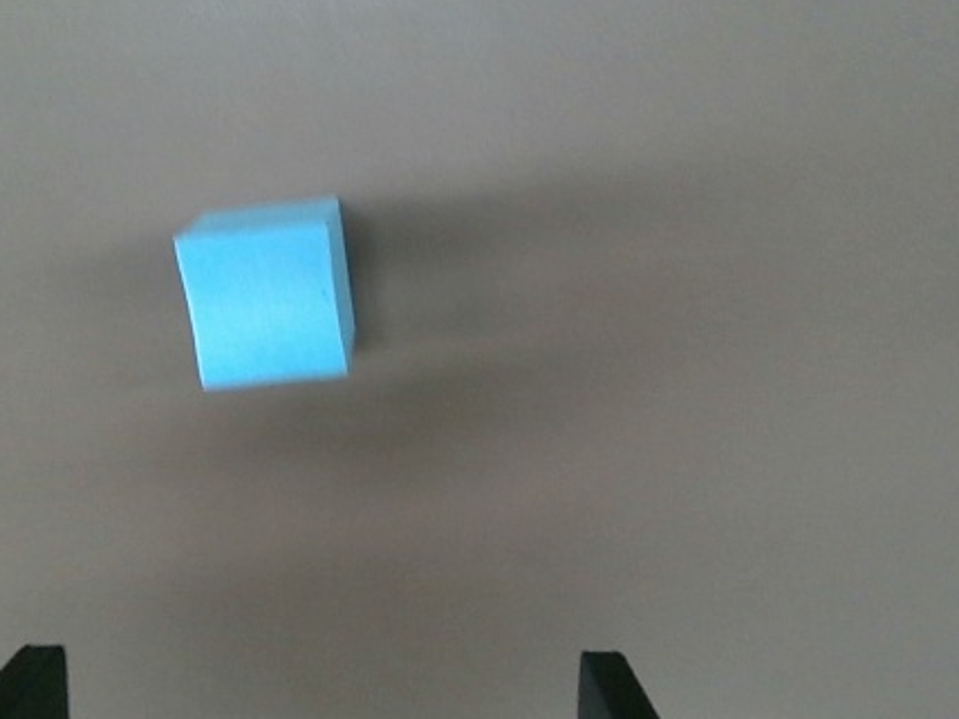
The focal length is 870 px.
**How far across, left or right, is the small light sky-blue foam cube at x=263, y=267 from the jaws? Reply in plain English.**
The lateral offset of the small light sky-blue foam cube at x=263, y=267 from the gripper fingertips is 0.034 meters to the left.

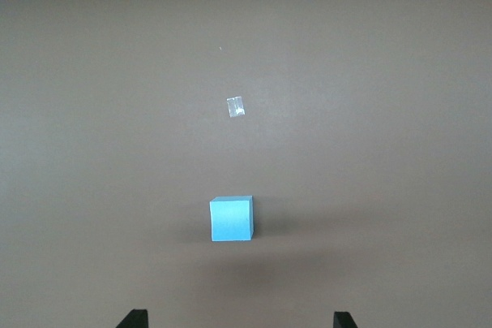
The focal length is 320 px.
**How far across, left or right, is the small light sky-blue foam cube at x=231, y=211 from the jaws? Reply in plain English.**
The lateral offset of the small light sky-blue foam cube at x=231, y=211 from the gripper fingertips is 0.035 meters to the left.

